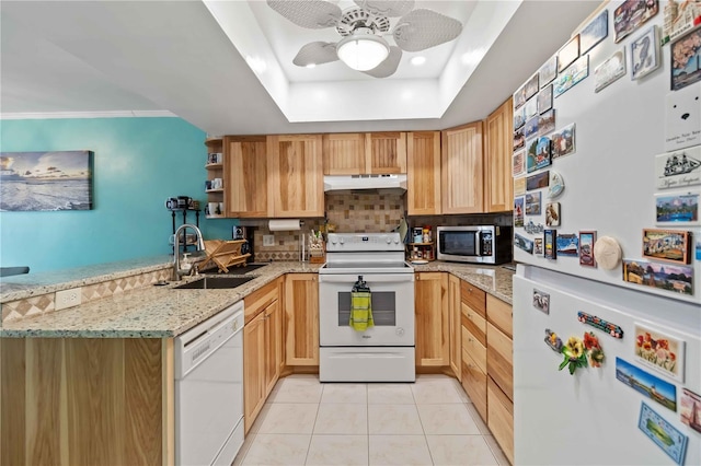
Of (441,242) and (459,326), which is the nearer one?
(459,326)

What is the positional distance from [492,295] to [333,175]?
1740 mm

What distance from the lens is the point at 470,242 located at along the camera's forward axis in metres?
2.44

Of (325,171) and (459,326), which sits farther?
(325,171)

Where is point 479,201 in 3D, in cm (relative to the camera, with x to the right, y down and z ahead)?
(112, -27, 242)

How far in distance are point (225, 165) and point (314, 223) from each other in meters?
1.05

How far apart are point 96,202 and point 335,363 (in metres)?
3.11

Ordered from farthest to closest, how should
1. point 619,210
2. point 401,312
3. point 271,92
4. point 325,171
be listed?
point 325,171
point 401,312
point 271,92
point 619,210

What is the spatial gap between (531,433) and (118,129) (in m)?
4.19

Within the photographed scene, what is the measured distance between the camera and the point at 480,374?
1.74 m

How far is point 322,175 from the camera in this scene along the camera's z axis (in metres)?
2.71

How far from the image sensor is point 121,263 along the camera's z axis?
76.1 inches

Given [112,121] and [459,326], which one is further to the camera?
[112,121]

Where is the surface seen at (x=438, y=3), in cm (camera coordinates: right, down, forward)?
(51, -132, 160)

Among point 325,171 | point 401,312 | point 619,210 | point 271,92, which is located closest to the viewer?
point 619,210

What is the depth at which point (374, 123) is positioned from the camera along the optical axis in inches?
97.7

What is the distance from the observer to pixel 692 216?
472mm

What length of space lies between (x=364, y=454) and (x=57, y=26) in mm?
2598

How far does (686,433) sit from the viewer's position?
1.54 ft

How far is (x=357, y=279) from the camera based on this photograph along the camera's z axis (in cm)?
227

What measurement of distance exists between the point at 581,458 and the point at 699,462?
0.32m

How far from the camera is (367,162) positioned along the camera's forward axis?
2686mm

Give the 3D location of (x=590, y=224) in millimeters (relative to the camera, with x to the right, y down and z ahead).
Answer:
(592, -20, 685)
